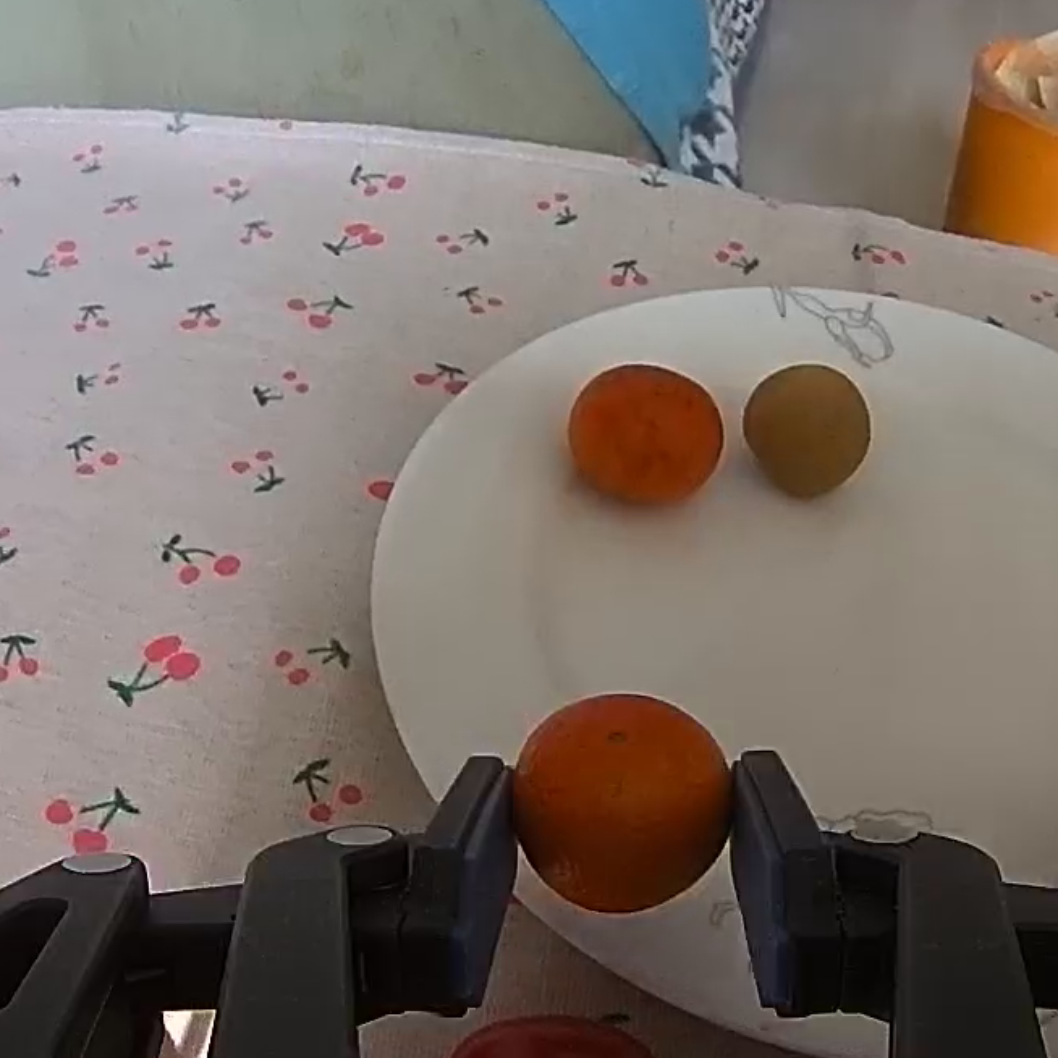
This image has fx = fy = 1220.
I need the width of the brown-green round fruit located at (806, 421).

about 2.7 centimeters

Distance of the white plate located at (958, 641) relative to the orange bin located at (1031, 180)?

about 56.6 centimeters

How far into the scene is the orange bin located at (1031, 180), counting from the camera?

about 72.7 centimeters

